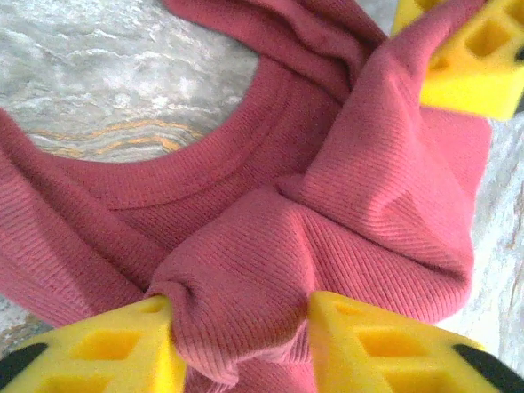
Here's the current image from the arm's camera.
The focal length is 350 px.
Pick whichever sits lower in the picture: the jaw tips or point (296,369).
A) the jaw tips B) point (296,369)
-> B
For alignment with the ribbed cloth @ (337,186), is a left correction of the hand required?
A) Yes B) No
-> B
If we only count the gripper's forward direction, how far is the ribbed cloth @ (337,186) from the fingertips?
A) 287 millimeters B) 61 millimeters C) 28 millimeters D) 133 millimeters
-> C
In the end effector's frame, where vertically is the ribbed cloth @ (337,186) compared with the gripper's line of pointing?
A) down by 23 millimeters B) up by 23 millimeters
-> B
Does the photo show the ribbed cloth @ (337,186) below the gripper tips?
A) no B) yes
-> A
